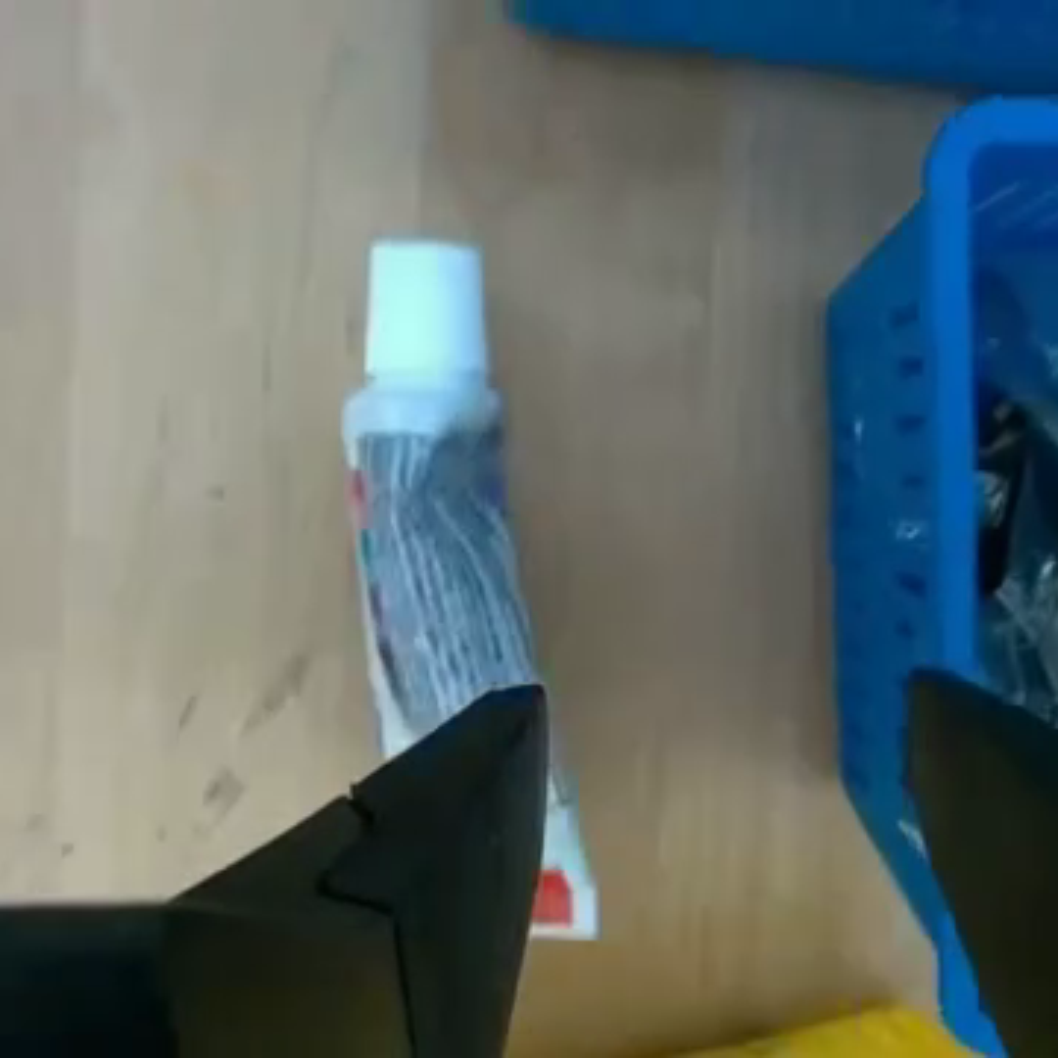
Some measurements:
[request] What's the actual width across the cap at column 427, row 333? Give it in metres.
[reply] 0.017 m
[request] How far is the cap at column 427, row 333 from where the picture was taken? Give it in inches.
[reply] 5.1 in
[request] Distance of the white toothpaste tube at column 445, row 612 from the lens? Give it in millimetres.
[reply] 130 mm
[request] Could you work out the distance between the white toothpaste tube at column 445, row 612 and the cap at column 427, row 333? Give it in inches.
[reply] 1.5 in
